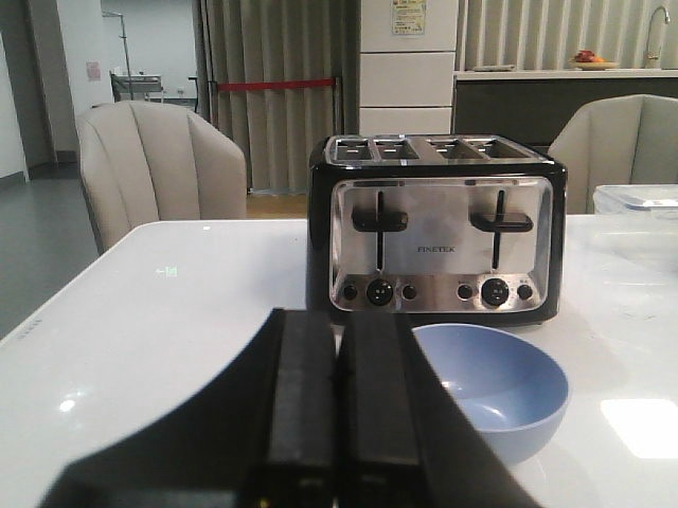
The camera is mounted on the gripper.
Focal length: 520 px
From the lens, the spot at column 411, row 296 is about 52.2 centimeters away.
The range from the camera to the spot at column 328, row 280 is 52.3 centimeters.
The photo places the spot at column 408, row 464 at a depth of 7.0 centimeters.
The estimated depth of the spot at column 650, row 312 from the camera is 58.2 centimeters.
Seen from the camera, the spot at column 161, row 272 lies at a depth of 70.9 centimeters.
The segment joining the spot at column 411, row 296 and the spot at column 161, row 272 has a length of 36.6 centimeters.
